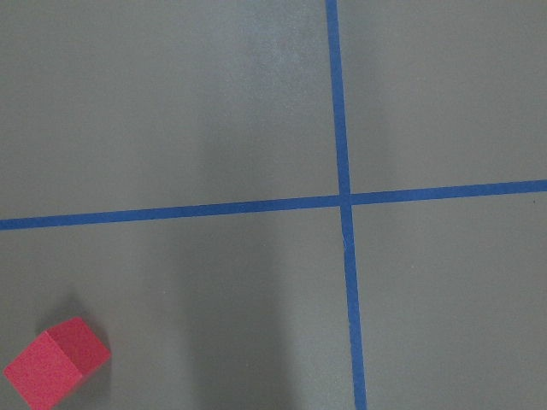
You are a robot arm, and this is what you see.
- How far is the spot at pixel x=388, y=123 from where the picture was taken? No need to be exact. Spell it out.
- Thirty-five centimetres
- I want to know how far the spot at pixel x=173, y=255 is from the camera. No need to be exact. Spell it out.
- Thirty-six centimetres
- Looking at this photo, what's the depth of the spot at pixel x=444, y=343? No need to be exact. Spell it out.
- Thirty-four centimetres
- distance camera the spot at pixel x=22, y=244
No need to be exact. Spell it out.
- Thirty-seven centimetres
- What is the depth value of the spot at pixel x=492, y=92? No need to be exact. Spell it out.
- Thirty-five centimetres
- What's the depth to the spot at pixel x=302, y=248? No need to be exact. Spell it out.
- Thirty-five centimetres
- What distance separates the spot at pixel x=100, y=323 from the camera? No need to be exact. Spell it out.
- Thirty-six centimetres
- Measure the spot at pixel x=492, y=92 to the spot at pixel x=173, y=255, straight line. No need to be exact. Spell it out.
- Thirty-two centimetres
